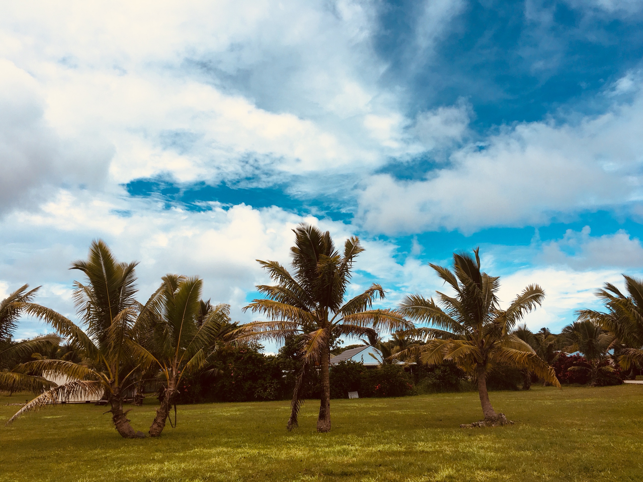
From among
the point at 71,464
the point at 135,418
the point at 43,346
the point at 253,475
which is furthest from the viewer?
the point at 135,418

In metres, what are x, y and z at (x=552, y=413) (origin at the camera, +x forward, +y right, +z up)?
(19.17, 10.50, -7.85)

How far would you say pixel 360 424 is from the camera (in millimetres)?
17000

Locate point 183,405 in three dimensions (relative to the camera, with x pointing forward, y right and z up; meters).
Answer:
(32.28, -10.60, -12.58)

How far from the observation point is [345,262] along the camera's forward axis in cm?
1562

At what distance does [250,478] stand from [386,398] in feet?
89.2

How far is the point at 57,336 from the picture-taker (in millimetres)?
19391

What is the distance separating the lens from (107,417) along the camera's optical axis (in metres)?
23.5

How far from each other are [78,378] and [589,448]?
15.5 m

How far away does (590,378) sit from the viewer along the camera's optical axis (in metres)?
44.1

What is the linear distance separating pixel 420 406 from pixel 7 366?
70.2 feet

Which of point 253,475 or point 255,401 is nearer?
point 253,475

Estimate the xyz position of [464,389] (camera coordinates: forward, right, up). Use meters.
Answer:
(39.12, 13.26, -13.78)

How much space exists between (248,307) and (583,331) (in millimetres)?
39833

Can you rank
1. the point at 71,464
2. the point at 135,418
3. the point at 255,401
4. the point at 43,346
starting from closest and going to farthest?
the point at 71,464
the point at 43,346
the point at 135,418
the point at 255,401

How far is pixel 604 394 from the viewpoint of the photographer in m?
29.8

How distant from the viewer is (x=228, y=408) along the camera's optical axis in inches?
1057

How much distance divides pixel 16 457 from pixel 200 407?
18843 mm

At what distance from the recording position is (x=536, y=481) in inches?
319

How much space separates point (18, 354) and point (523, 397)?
101 feet

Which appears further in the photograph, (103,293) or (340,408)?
(340,408)

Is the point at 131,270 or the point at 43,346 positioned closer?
the point at 131,270

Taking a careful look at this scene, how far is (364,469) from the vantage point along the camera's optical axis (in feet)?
30.5
